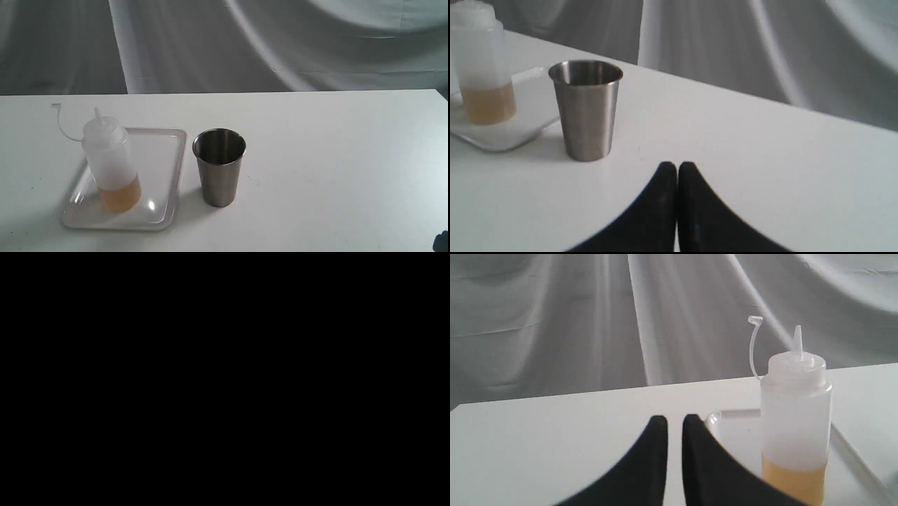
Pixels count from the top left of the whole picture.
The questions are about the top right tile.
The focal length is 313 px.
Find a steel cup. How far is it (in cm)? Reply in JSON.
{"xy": [586, 112], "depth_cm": 37.8}
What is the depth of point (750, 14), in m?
1.13
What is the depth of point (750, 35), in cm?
115.3
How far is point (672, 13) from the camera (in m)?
1.27
